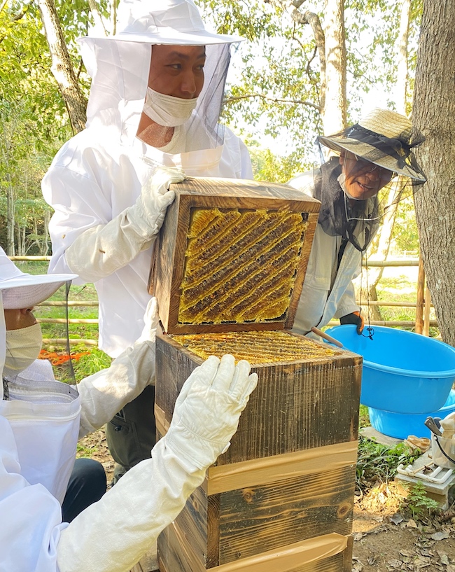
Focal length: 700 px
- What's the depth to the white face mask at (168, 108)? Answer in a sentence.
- In this image, the depth of the white face mask at (168, 108) is roughly 1.93 meters.
